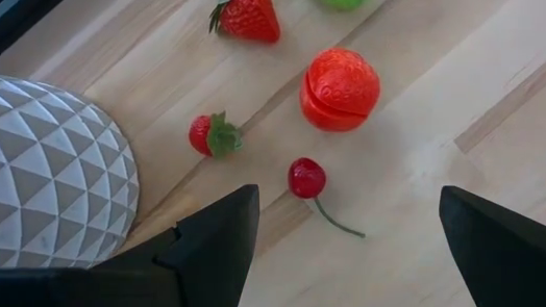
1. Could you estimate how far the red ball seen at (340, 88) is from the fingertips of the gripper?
The gap is 7.7 cm.
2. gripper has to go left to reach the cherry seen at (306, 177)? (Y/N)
Y
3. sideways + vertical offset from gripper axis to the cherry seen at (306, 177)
Move the gripper 1.8 cm left and 3.1 cm down.
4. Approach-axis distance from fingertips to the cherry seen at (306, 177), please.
7.9 cm or so.
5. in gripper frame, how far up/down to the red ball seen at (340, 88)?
Shift 2.1 cm up.
